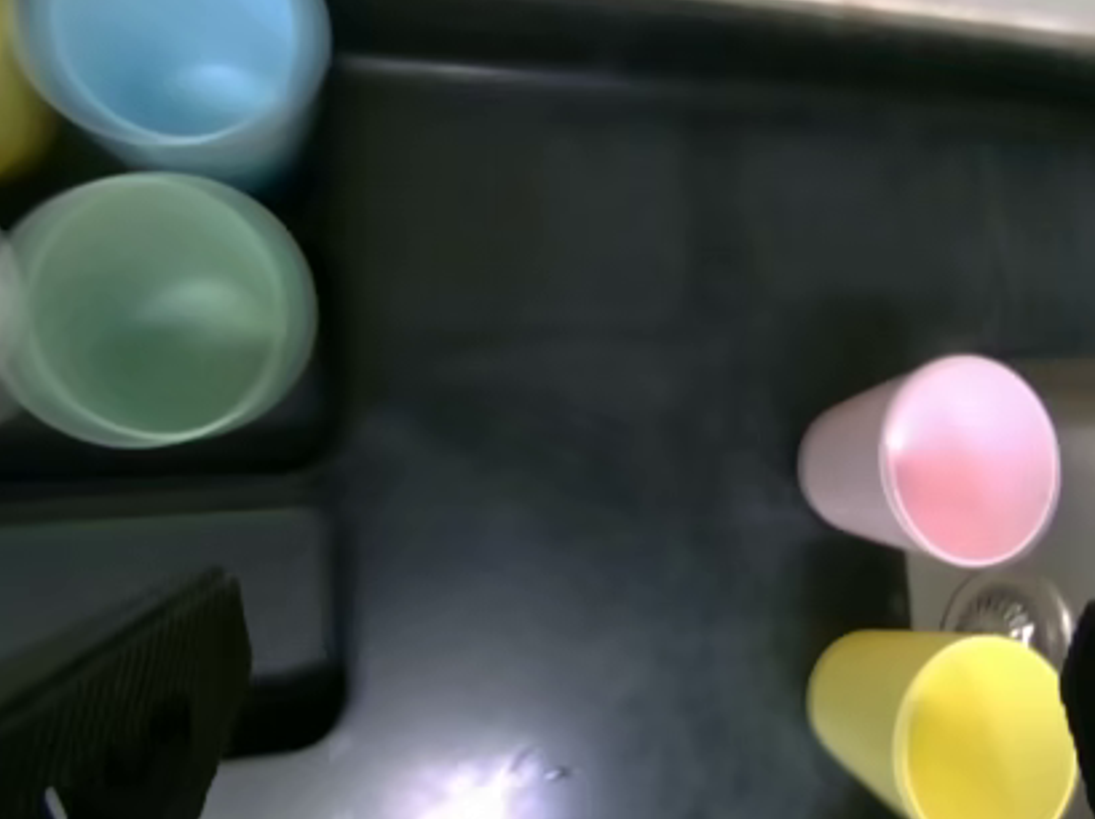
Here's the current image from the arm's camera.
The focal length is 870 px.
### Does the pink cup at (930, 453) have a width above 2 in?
yes

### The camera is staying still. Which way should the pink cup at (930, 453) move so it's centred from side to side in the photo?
left

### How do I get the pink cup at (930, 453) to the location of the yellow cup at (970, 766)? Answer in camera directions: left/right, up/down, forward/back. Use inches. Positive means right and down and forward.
+0.5, +4.7, -0.4

